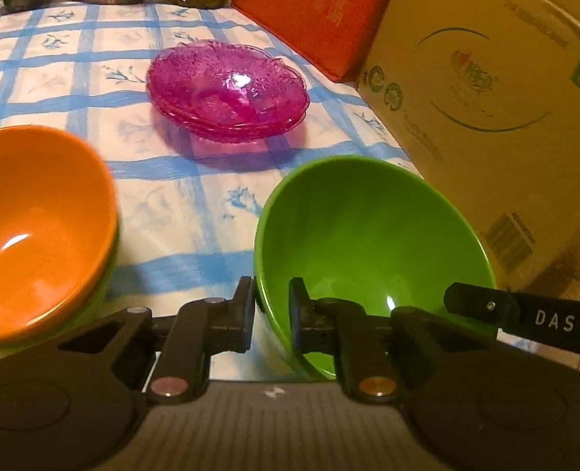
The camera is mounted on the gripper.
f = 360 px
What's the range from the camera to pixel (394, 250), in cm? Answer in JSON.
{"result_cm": 23.5}

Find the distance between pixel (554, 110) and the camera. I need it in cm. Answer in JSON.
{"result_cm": 25.3}

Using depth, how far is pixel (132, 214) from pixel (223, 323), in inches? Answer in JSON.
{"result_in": 8.7}

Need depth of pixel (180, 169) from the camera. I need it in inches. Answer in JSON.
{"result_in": 12.9}

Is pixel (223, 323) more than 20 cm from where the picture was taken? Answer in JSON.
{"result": false}

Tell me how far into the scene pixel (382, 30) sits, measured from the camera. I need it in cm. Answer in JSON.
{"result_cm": 45.2}

